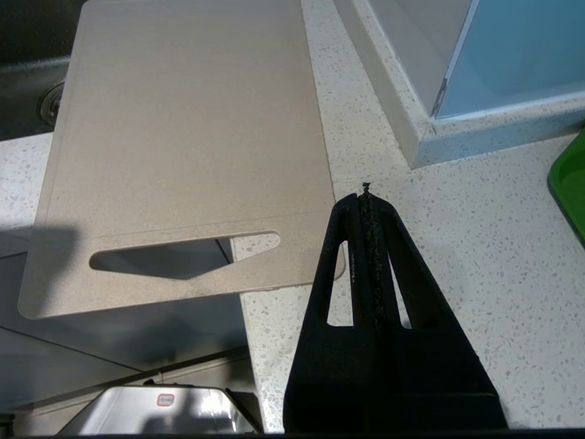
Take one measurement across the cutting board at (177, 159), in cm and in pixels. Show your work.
Actual span ≈ 25.2 cm
Opposite edges: (49, 159), (326, 159)
Span in the image = 326 - 49 = 277 px
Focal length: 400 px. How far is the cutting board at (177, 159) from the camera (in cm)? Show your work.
Distance = focal length × actual span / span in the image = 400 × 25.2 / 277 = 36.4 cm
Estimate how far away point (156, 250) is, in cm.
32.5
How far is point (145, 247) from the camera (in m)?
0.32
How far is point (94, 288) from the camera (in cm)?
30.2
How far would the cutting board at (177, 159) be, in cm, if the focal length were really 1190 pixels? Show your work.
Distance = focal length × actual span / span in the image = 1190 × 25.2 / 277 = 108.3 cm
